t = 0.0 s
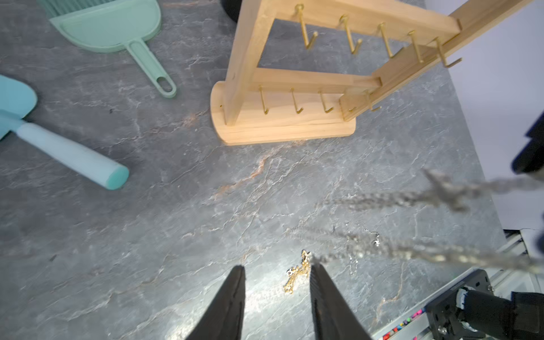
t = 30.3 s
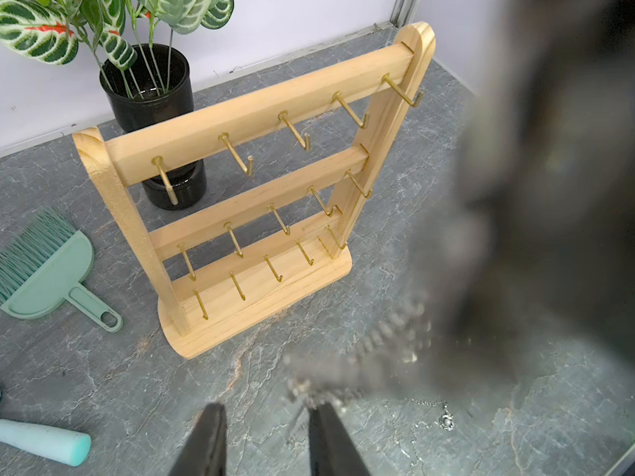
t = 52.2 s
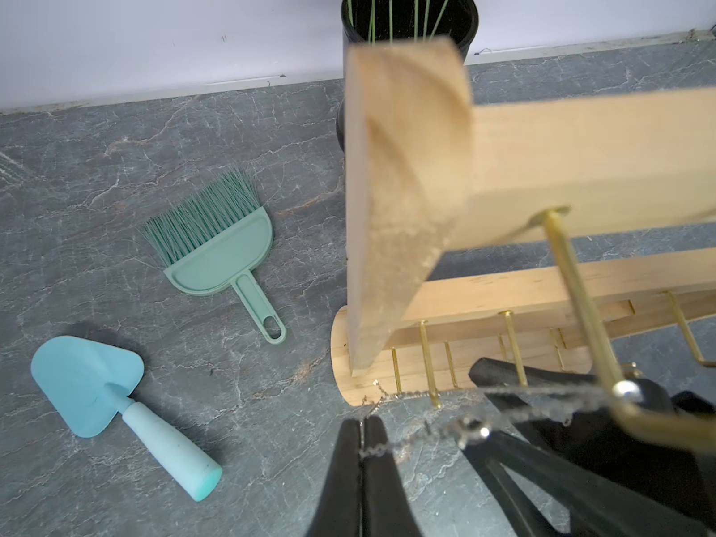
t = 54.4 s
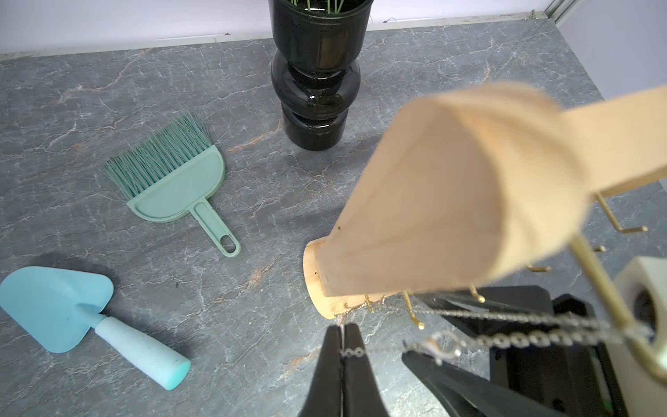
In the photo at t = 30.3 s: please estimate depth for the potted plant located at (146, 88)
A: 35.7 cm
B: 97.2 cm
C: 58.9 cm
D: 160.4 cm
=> A
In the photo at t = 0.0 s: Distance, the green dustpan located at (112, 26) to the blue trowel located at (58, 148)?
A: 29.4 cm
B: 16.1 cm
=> B
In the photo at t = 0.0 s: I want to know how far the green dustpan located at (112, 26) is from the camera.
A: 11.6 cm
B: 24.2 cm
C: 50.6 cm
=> B
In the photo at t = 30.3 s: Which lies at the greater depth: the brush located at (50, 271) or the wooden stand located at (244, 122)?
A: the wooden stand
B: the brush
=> B
